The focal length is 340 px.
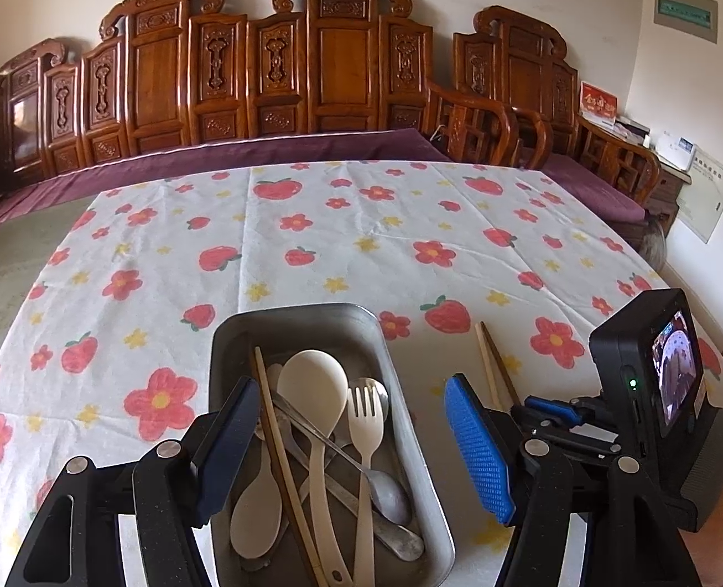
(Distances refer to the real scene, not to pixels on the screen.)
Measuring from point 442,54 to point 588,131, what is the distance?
0.777 metres

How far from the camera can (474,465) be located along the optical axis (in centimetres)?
9.1

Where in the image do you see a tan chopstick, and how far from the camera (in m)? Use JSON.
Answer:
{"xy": [284, 472], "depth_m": 0.194}

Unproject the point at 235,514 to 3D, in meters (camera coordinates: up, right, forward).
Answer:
(-0.137, -0.077, 0.167)

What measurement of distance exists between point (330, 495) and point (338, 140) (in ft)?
3.539

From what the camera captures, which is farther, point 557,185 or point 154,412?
point 557,185

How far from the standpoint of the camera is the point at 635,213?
36.38 inches

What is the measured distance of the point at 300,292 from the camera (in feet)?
1.138

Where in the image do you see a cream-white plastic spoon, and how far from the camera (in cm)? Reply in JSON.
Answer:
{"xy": [313, 388], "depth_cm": 23.7}

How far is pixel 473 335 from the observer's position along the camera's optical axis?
32.0cm

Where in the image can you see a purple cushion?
[244,162]

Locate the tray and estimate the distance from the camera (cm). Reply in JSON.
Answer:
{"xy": [299, 322], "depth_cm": 26.2}

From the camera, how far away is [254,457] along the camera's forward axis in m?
0.214

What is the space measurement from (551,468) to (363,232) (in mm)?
392

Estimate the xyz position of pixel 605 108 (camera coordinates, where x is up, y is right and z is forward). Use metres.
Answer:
(0.965, 1.282, 1.239)

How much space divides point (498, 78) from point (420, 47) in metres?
0.368

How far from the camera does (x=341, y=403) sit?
0.230 metres

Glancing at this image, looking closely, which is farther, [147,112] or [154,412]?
[147,112]

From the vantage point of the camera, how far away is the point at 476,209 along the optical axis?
0.521 metres

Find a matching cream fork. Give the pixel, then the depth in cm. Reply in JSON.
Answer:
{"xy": [365, 416], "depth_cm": 22.9}

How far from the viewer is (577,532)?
0.561 ft

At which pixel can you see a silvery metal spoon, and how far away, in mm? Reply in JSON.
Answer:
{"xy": [393, 499], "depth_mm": 189}

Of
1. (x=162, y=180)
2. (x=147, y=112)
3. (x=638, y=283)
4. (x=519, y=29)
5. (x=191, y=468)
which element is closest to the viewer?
(x=191, y=468)
